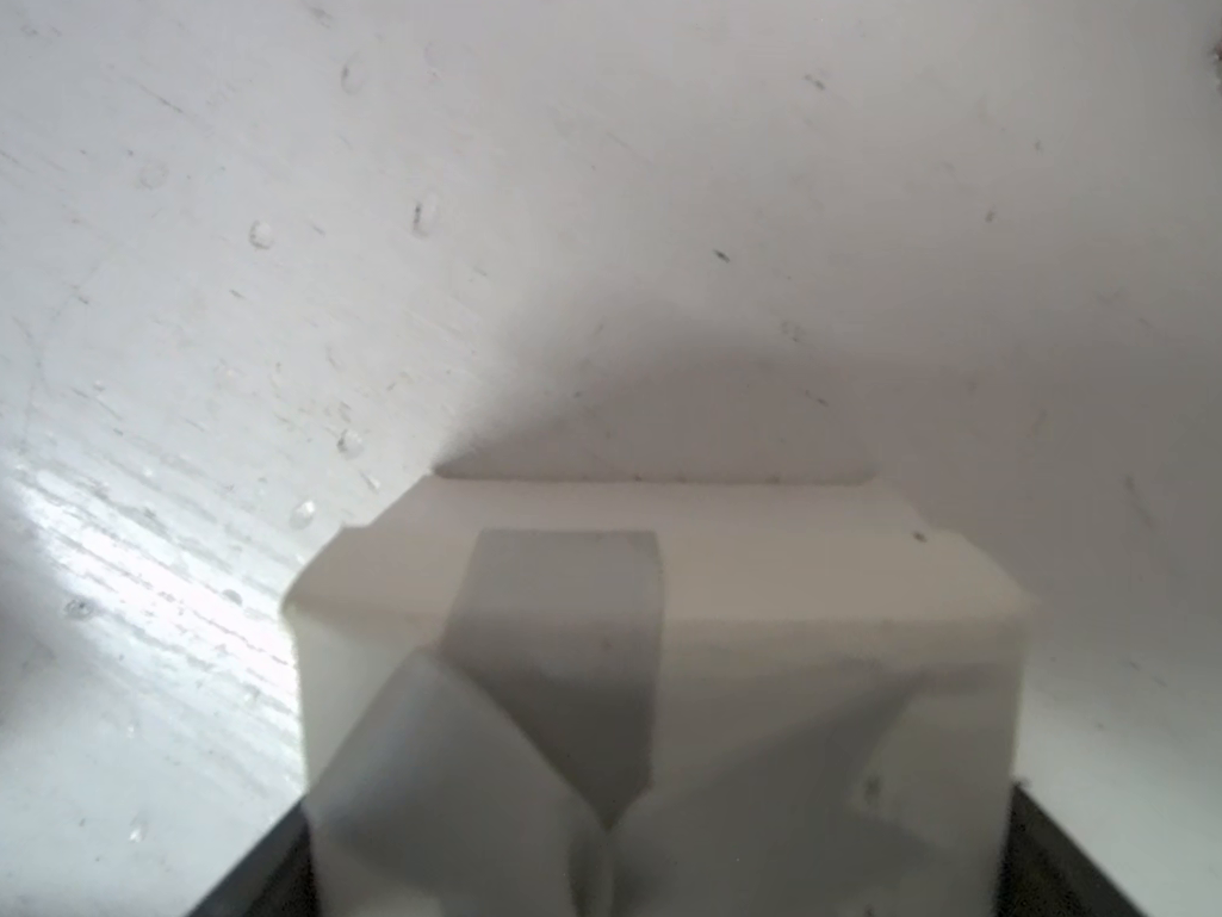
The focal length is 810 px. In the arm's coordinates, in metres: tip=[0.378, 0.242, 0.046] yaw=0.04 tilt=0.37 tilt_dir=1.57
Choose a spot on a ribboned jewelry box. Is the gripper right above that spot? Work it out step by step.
Ribboned jewelry box: at (643, 629)
Where the gripper would land: (670, 826)
Gap right in the picture ~ -0.003 m
Gap up in the picture ~ 0.030 m
Picture right, in the arm's axes = (cos(yaw), sin(yaw)) = (cos(0.04), sin(0.04)) = (0.999, 0.040)
Picture up, in the arm's axes = (-sin(yaw), cos(yaw)) = (-0.040, 0.999)
Move = gap right * picture right + gap up * picture up = -0.003 * (0.999, 0.040) + 0.030 * (-0.040, 0.999) = (-0.004, 0.030) m
Target = tip + move = (0.378, 0.242) + (-0.004, 0.030) = (0.374, 0.272) m
Length of the move = sqrt((-0.004)**2 + 0.030**2) = 0.030 m
Lined up (within 0.02 m)? 0.030 >= 0.02, so no
